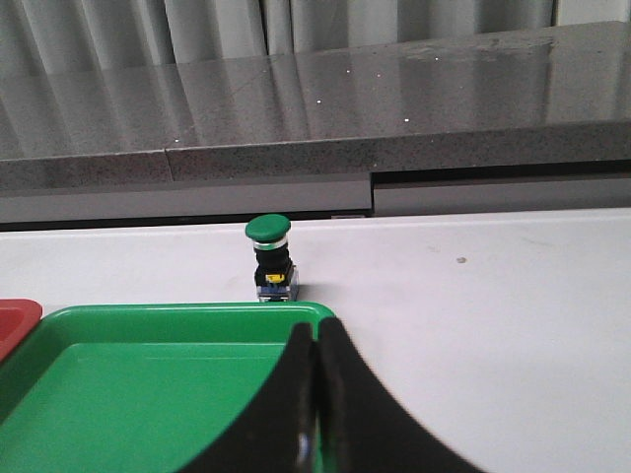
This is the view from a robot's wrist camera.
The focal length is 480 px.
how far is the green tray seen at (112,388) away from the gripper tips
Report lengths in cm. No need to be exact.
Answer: 30 cm
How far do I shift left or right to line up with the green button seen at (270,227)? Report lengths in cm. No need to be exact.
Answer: Left: 4 cm
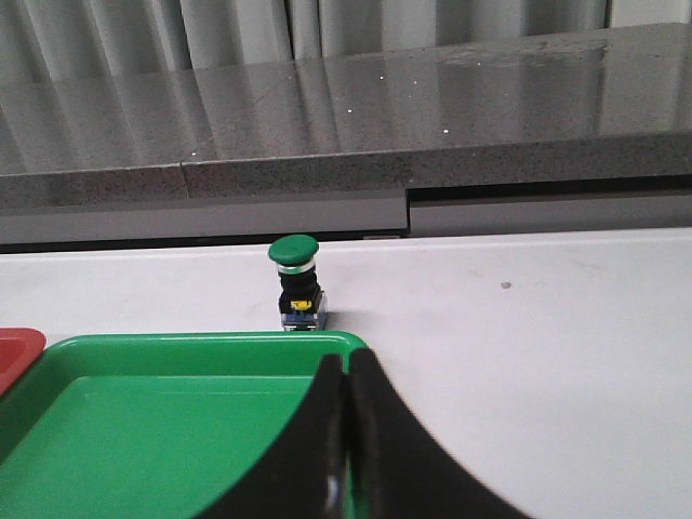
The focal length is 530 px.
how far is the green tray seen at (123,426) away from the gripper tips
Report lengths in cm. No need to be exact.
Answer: 30 cm
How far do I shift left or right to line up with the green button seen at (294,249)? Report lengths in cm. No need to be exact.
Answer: Left: 4 cm
